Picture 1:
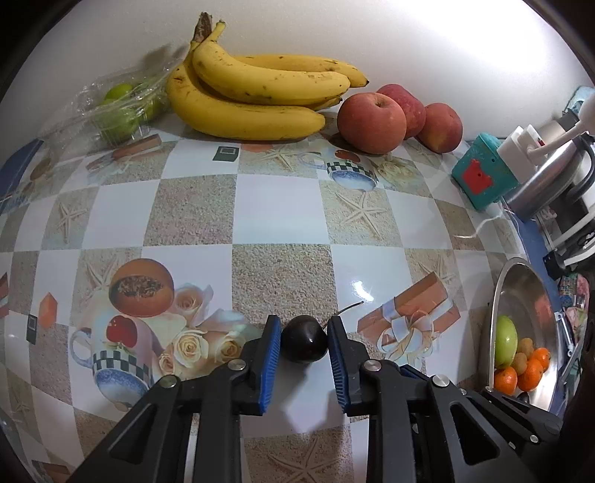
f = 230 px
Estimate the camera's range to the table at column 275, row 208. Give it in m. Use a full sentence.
Measured from the camera, the table at column 275, row 208 is 0.164 metres away.
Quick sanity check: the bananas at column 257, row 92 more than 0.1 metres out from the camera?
Yes
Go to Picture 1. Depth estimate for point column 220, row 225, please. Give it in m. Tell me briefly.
Point column 220, row 225 is at a depth of 0.150 metres.
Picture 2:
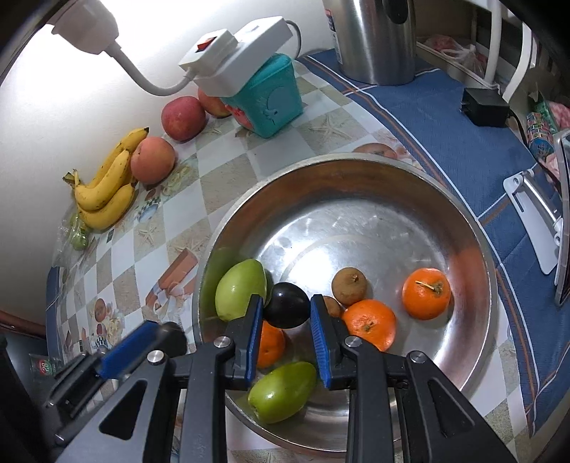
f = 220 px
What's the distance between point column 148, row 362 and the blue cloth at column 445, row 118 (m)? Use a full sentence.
The vector from point column 148, row 362 to the blue cloth at column 445, row 118 has a length of 0.345 metres.
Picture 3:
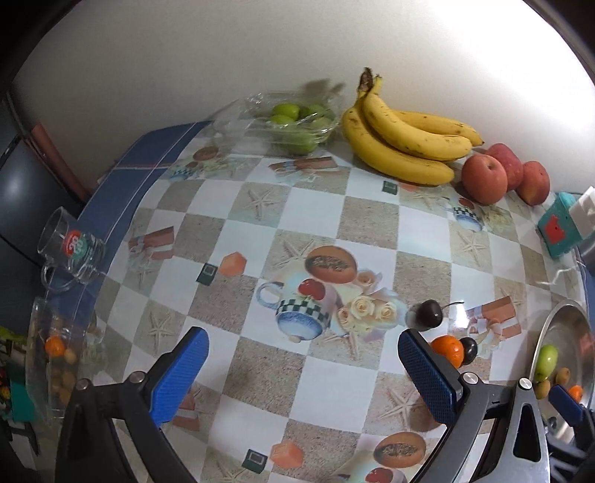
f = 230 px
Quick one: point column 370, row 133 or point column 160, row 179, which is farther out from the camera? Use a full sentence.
Of point column 160, row 179 and point column 370, row 133, the more remote from the camera is point column 160, row 179.
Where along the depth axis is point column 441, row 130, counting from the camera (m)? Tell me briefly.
Point column 441, row 130 is at a depth of 0.238 metres.
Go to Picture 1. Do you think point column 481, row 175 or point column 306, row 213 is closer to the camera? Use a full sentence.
Between point column 481, row 175 and point column 306, row 213, the lens is nearest to point column 306, row 213.
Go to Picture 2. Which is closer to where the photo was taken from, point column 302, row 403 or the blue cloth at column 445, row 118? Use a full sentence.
Looking at point column 302, row 403 and the blue cloth at column 445, row 118, what sits nearer the lens is point column 302, row 403.
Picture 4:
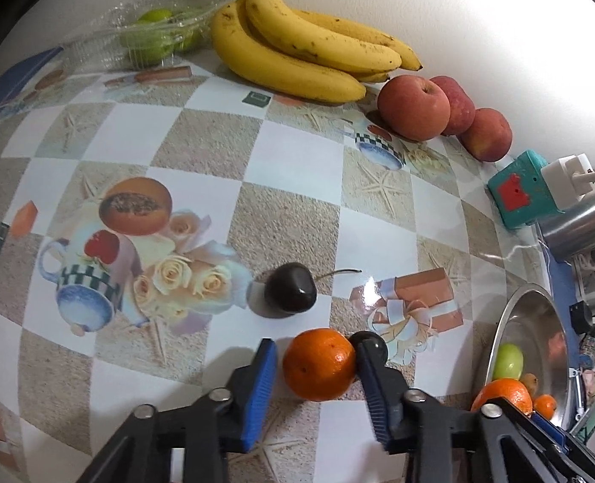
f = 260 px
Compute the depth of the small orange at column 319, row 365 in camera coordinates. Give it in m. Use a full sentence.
From the lens, the small orange at column 319, row 365 is about 0.105 metres away.
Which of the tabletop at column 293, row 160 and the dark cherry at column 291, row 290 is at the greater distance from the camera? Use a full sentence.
Comparing the tabletop at column 293, row 160 with the dark cherry at column 291, row 290, the object at greater depth is the tabletop.
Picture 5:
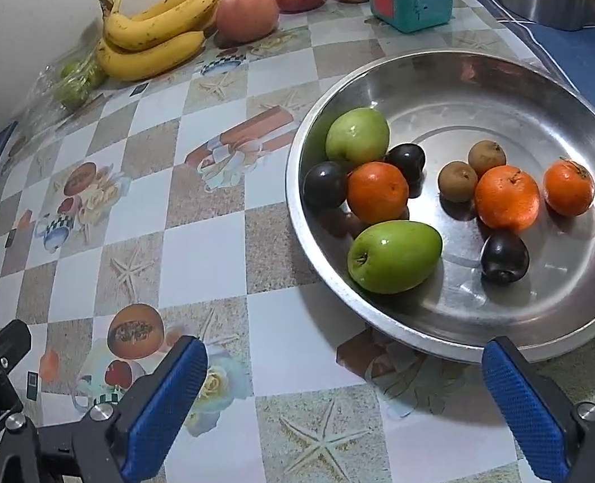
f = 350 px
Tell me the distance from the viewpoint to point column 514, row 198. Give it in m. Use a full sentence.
The range from the camera to point column 514, row 198 is 0.159 metres.
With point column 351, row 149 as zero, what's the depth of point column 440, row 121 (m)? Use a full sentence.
Measured from the camera, point column 440, row 121 sits behind point column 351, row 149 by 0.034 metres.
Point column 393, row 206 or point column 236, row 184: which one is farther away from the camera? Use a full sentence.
Between point column 393, row 206 and point column 236, row 184, the greater distance from the camera belongs to point column 236, row 184.
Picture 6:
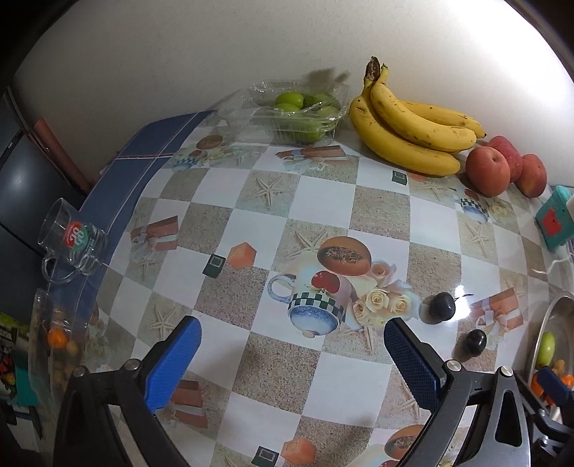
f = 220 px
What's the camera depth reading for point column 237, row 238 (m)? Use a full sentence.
Looking through the camera, point column 237, row 238 is about 0.237 metres away.
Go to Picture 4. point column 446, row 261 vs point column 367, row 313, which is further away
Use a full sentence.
Of point column 446, row 261 and point column 367, row 313, the more distant from the viewpoint is point column 446, row 261.
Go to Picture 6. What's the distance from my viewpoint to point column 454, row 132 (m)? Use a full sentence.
The camera is separated from point column 454, row 132 by 0.193 metres.
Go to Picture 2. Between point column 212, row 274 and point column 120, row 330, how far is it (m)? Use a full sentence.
From point column 120, row 330 to point column 212, row 274 it is 0.206 metres.
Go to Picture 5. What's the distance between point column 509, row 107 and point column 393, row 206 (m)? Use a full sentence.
In the real scene, point column 509, row 107 and point column 393, row 206 are separated by 0.147 metres, point to point.
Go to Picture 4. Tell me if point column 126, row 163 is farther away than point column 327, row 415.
Yes
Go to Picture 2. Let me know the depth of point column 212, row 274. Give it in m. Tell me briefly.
The camera depth at point column 212, row 274 is 0.176 metres.
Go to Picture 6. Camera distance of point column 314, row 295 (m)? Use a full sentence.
In camera coordinates, point column 314, row 295 has a depth of 0.201 metres.
